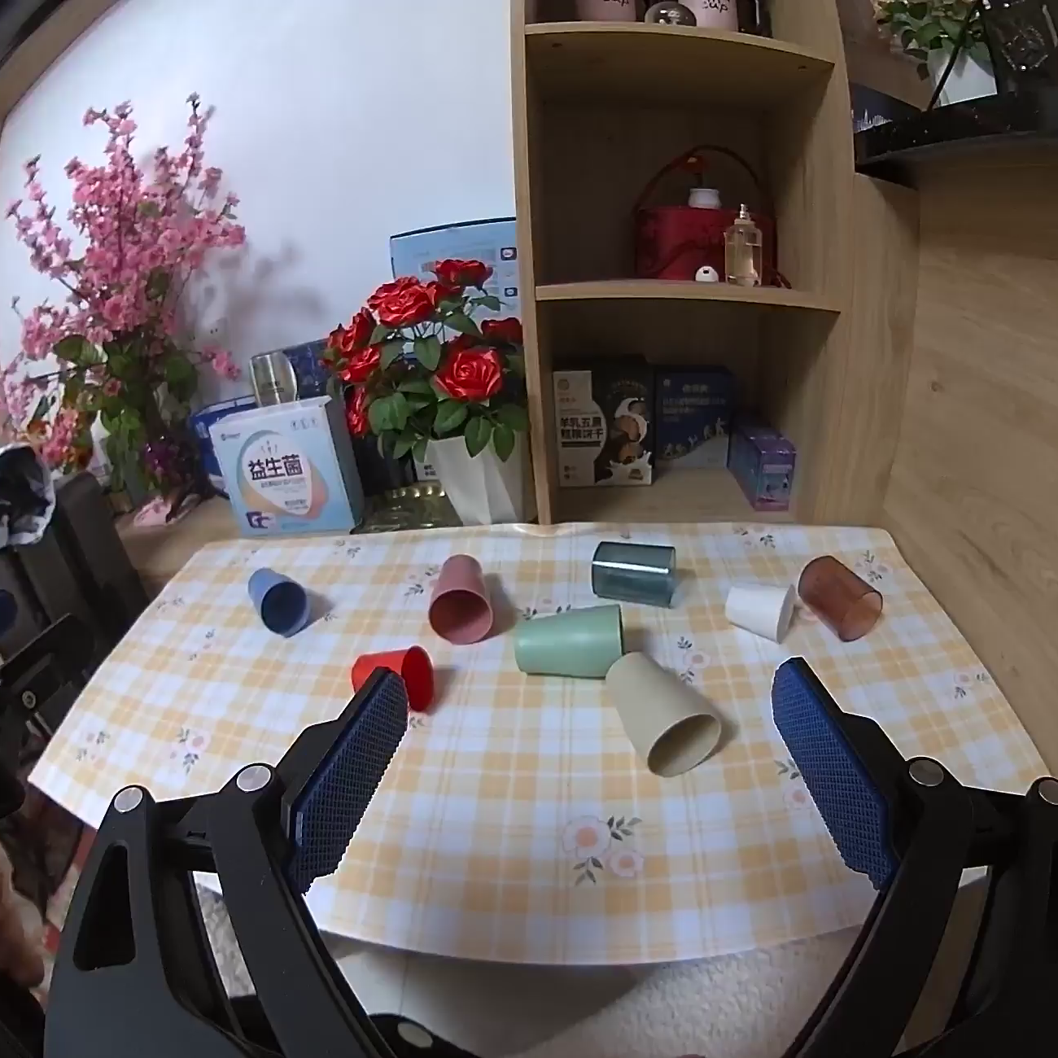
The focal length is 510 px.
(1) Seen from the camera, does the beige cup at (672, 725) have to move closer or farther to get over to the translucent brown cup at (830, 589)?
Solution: farther
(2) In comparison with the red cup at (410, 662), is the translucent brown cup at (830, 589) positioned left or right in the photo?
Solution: right
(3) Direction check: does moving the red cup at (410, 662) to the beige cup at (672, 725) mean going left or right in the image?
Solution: right
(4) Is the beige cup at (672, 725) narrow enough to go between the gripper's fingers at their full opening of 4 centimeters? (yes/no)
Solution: no
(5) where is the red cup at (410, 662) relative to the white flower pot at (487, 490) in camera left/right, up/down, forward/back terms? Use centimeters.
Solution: left: 3 centimeters, down: 19 centimeters, back: 26 centimeters
